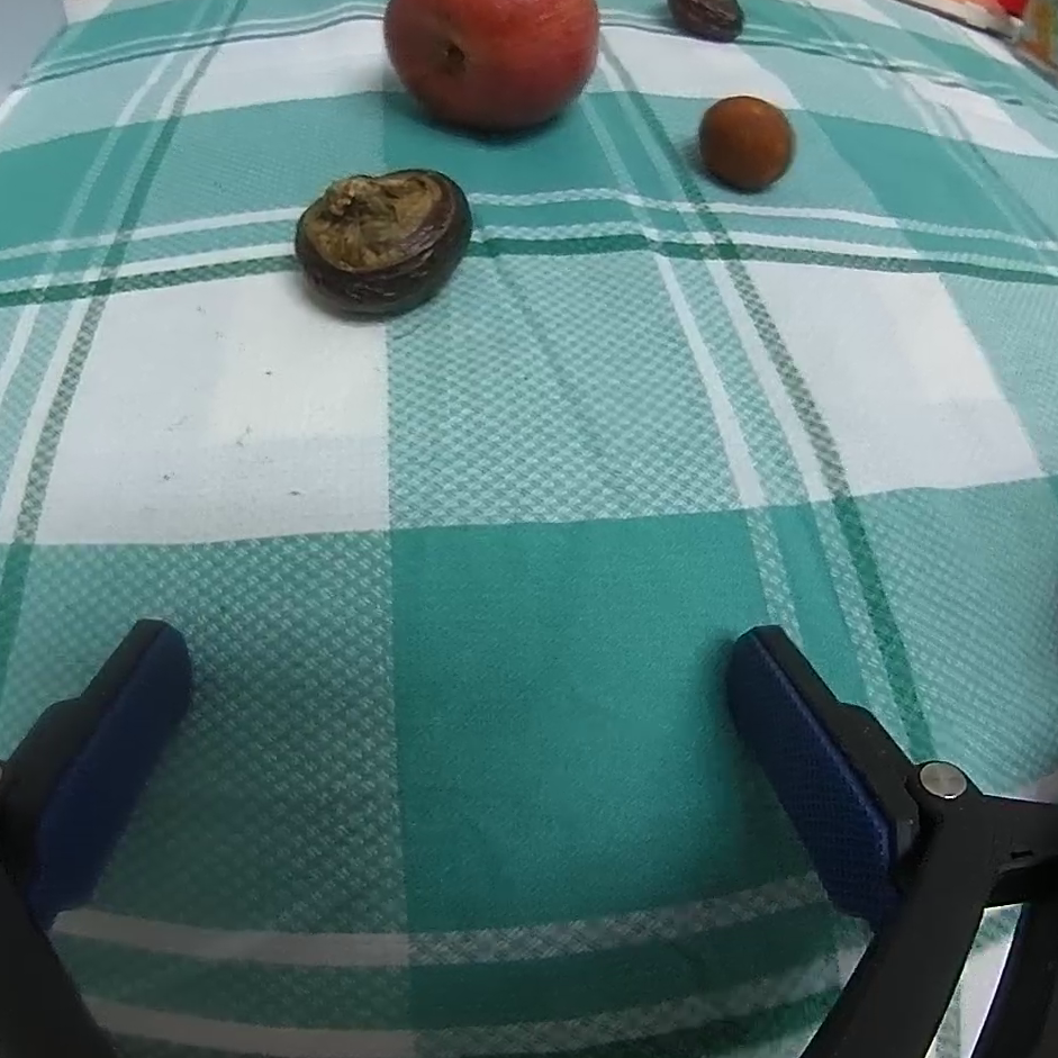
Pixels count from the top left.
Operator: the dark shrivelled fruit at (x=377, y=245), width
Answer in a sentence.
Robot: It's about 4.0 centimeters across.
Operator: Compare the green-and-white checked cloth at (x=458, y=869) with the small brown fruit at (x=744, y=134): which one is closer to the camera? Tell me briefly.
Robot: The green-and-white checked cloth, by the look of it.
